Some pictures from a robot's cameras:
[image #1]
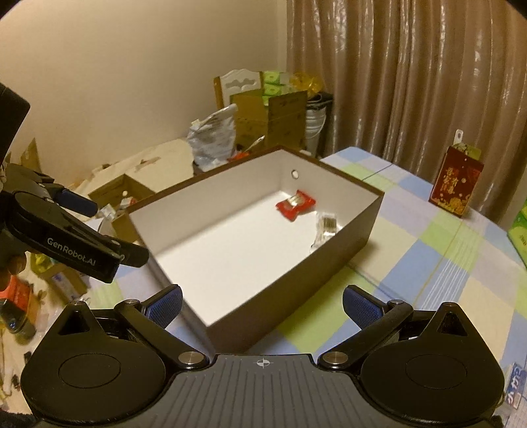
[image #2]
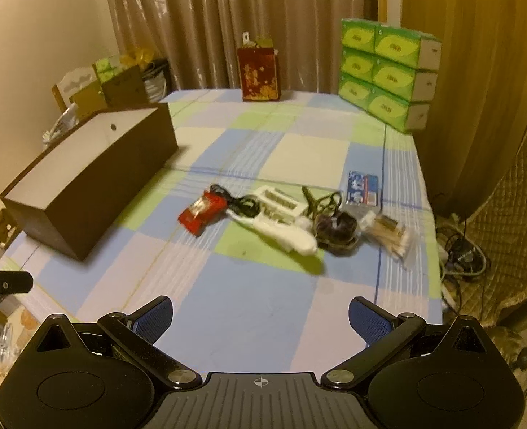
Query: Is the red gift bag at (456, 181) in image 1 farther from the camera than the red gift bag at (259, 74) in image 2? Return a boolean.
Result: False
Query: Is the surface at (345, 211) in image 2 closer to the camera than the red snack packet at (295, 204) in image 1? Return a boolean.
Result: True
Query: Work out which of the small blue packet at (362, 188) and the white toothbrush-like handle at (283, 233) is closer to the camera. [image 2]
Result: The white toothbrush-like handle
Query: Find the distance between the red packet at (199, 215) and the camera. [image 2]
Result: 16.0 inches
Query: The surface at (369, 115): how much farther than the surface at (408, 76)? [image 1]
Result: 14.5 inches
